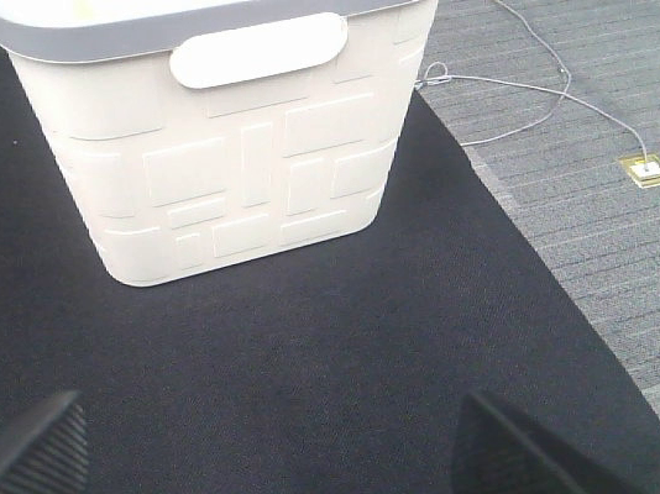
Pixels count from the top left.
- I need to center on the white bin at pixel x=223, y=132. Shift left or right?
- left
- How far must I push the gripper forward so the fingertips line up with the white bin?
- 24.7 centimeters
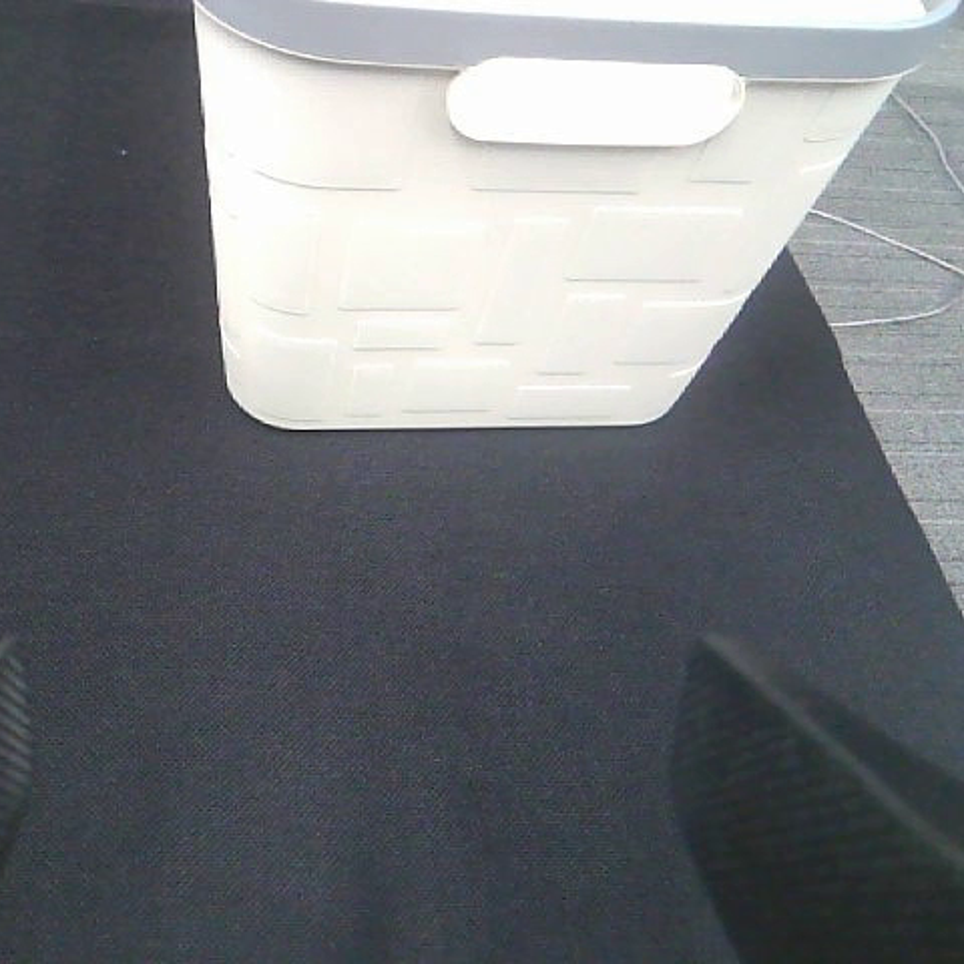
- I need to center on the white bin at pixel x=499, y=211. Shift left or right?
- right
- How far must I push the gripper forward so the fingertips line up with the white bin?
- 24.4 centimeters
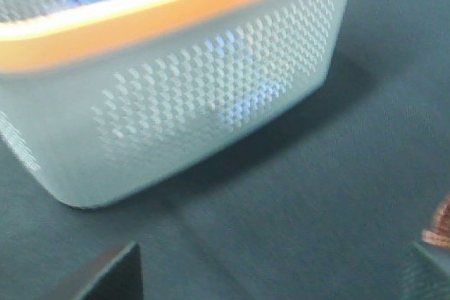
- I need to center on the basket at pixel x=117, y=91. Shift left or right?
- left
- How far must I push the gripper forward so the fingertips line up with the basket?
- 18.4 centimeters
